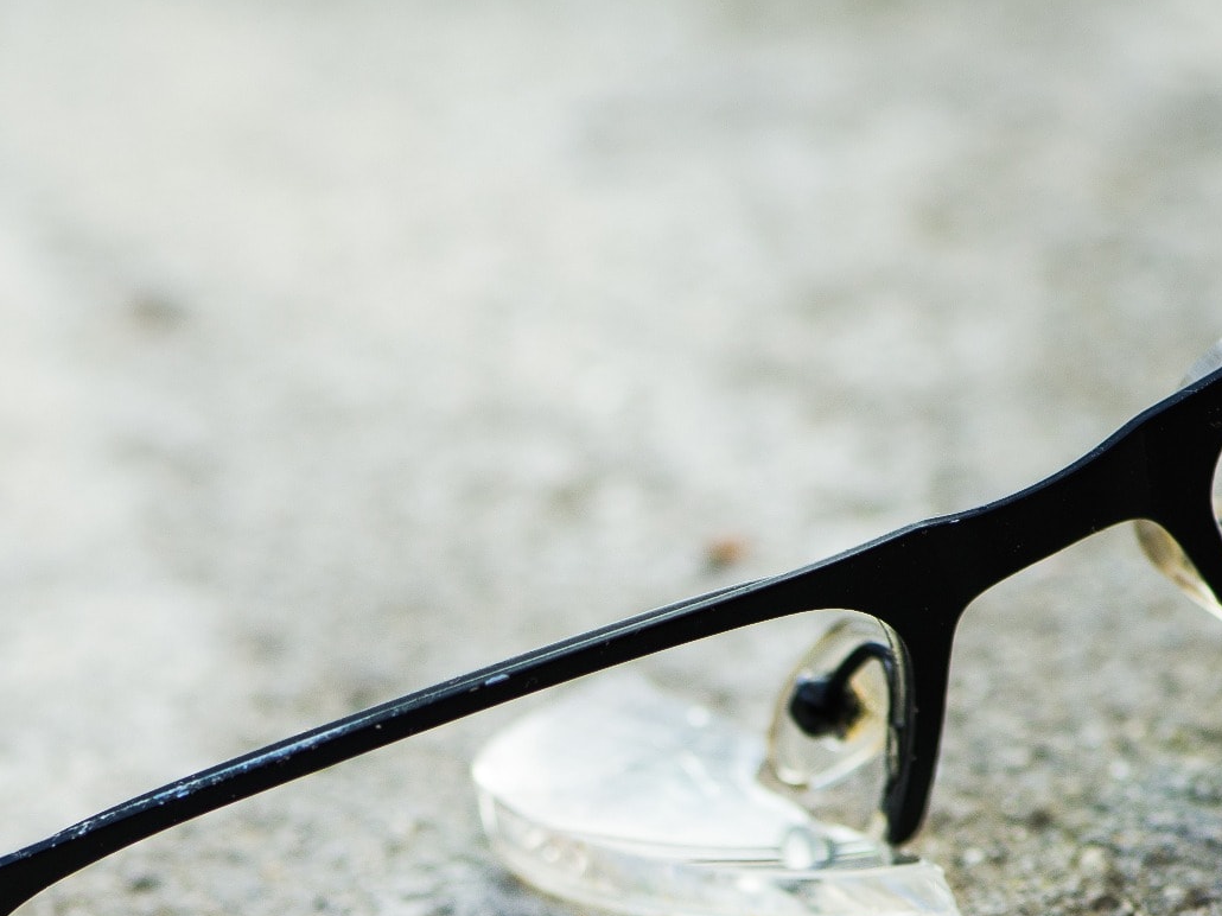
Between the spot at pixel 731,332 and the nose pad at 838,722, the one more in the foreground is the nose pad at 838,722.
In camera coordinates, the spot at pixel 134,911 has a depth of 0.179 metres.
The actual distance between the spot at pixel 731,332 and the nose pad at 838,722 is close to 0.070 metres.
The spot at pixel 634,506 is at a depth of 0.213 metres.
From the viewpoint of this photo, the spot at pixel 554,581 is 0.206 metres away.
